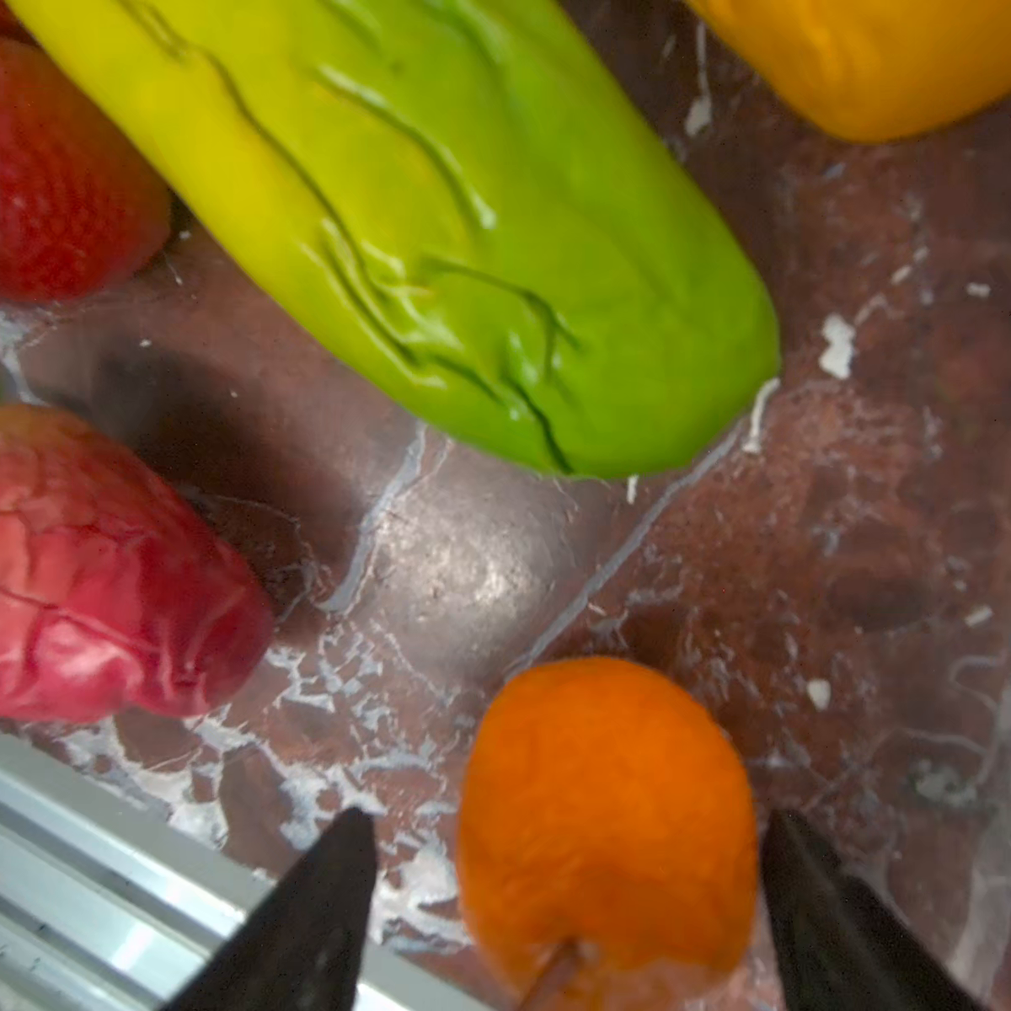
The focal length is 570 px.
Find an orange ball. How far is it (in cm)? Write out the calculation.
Location: (609, 830)
Opposite edges: (458, 834), (755, 834)
Apparent span = 755 - 458 = 297 px
True span ≈ 4.9 cm
Distance = focal length × true span / apparent span = 570 × 4.9 / 297 = 9.4 cm
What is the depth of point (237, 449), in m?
0.12
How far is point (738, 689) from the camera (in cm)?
10.5
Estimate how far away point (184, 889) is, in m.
0.15
